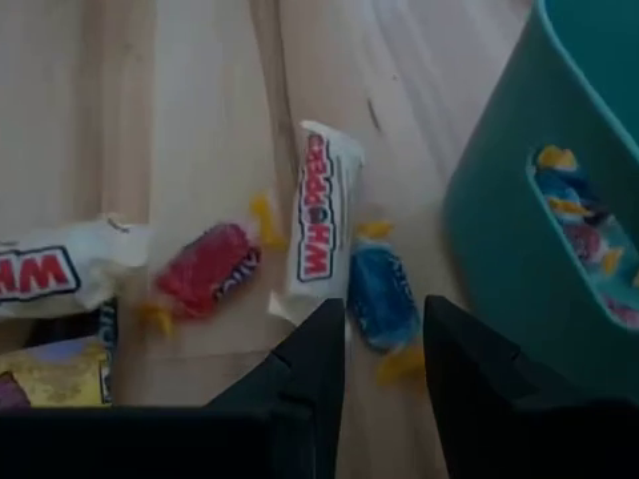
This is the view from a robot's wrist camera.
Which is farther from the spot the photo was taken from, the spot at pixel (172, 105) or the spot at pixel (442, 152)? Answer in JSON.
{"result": "spot at pixel (442, 152)"}
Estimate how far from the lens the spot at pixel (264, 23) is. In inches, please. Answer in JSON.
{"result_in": 8.1}
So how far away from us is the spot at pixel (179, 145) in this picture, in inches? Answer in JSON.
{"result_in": 6.0}
